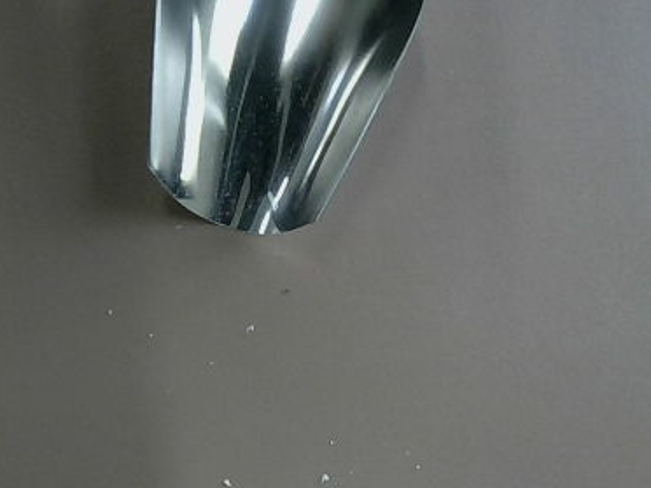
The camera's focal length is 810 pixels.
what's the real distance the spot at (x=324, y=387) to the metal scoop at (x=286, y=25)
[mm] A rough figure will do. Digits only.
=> 144
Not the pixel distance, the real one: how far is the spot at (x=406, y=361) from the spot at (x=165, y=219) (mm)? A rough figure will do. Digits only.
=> 114
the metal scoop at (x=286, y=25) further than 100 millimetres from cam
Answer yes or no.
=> yes
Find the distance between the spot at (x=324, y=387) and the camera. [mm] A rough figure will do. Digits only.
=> 329
